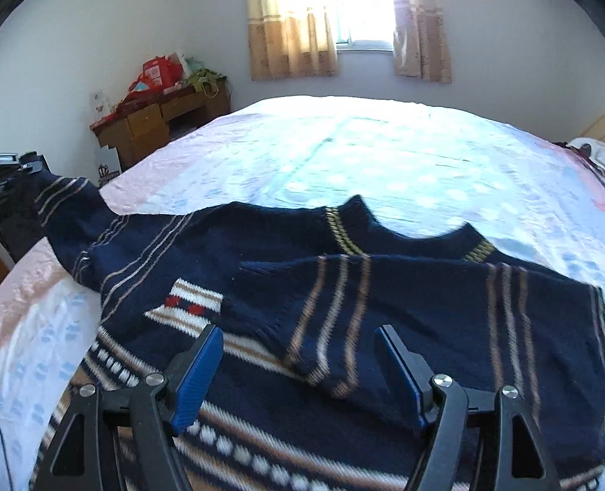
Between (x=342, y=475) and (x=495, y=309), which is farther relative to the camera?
(x=495, y=309)

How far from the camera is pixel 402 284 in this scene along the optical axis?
18.6 cm

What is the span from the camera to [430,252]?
20.5 cm

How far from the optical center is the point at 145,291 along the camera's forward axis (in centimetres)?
21.9

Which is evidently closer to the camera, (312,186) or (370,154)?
(312,186)

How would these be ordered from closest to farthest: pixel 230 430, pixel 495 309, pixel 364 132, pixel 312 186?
pixel 230 430, pixel 495 309, pixel 312 186, pixel 364 132

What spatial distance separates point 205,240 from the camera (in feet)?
0.875

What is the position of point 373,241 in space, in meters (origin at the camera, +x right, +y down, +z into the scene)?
(0.064, -0.004, 0.224)

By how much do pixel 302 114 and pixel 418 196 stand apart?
55.4 cm

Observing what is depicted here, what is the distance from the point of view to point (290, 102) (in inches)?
38.68

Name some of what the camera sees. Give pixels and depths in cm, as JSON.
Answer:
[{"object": "small navy knit sweater", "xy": [252, 266], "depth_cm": 22.5}, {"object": "bed", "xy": [377, 151], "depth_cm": 43.8}]

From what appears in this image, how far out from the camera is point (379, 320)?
0.576 ft

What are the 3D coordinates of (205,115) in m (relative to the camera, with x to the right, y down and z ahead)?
(-0.843, -1.152, 1.927)

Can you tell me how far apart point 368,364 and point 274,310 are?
8.2 centimetres

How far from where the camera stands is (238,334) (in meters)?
0.179

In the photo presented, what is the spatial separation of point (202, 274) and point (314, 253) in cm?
10.9

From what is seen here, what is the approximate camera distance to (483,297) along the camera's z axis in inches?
6.36

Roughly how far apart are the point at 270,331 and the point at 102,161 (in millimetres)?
2183
